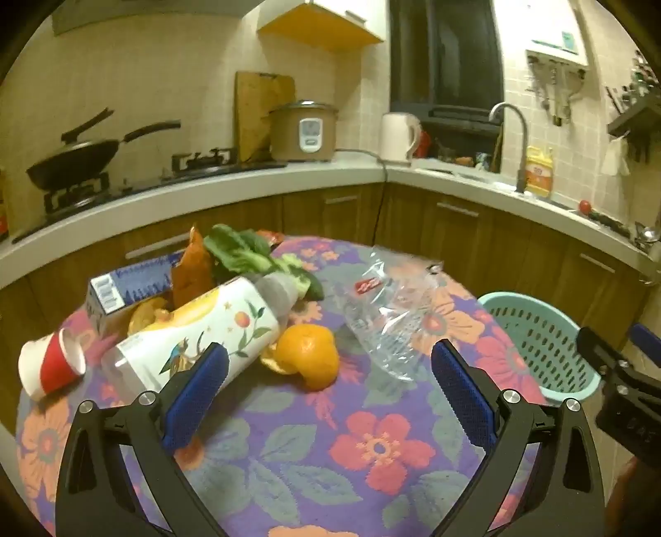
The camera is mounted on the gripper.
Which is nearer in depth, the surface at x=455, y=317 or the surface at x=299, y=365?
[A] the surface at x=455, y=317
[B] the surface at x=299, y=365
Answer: B
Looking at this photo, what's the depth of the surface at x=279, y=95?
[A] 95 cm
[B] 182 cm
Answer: A
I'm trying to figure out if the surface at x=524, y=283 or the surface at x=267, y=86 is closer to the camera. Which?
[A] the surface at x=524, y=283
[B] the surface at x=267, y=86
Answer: A
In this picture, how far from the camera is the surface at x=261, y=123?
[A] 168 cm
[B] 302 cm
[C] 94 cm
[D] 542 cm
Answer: C
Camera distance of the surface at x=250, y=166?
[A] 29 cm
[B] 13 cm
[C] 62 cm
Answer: C
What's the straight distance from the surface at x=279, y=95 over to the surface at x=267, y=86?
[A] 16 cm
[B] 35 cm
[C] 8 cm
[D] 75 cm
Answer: C
